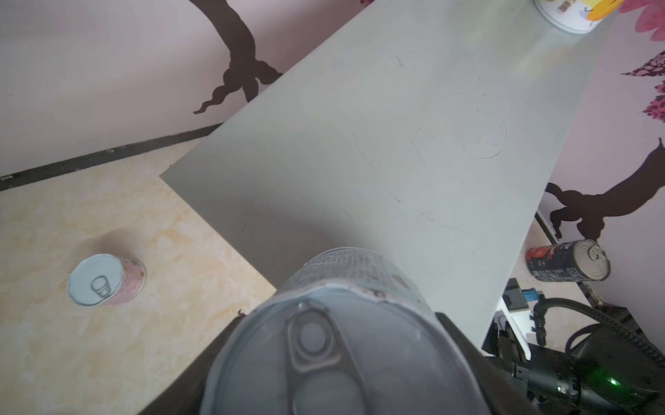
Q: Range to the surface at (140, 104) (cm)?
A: 46.0 cm.
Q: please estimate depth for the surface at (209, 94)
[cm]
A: 50.6 cm.
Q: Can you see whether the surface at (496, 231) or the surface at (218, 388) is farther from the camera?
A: The surface at (496, 231).
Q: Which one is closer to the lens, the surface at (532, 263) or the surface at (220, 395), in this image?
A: The surface at (220, 395).
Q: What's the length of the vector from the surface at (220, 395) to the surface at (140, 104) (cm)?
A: 57.9 cm.
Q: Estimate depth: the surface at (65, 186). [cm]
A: 45.6 cm.
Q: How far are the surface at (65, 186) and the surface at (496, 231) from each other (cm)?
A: 71.0 cm.
